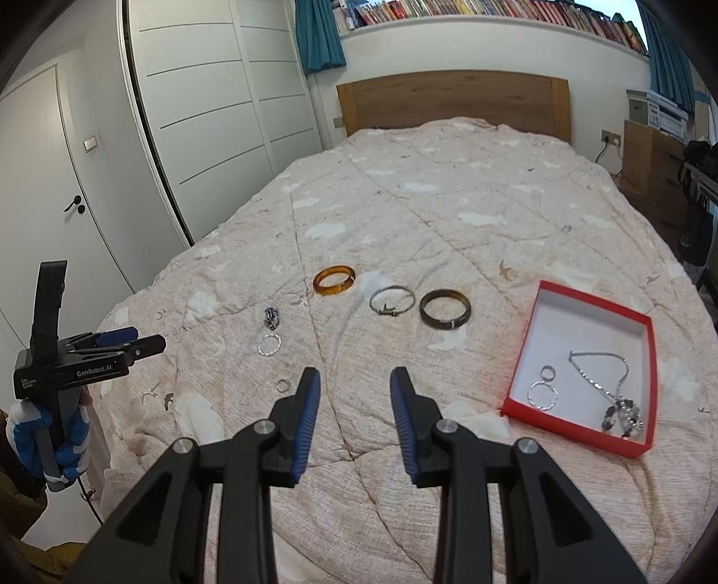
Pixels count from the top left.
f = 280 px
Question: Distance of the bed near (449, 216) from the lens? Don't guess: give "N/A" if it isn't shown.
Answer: About 60.2 centimetres.

